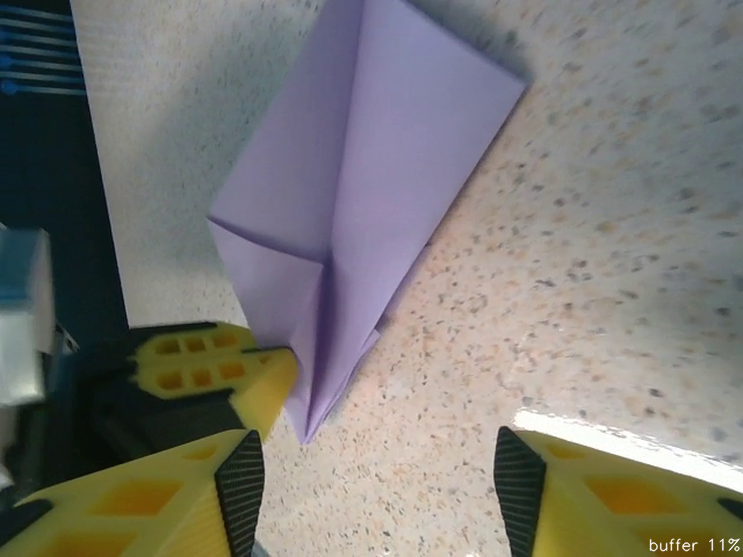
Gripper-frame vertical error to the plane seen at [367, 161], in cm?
In the gripper's frame, the plane seen at [367, 161]'s up/down displacement from the approach line is 3.8 cm up.

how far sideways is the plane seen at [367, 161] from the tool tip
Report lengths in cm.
The lateral offset of the plane seen at [367, 161] from the gripper fingertips is 0.4 cm to the left.

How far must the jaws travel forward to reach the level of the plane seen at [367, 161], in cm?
The forward distance from the fingertips along the tool axis to the plane seen at [367, 161] is 10.5 cm.

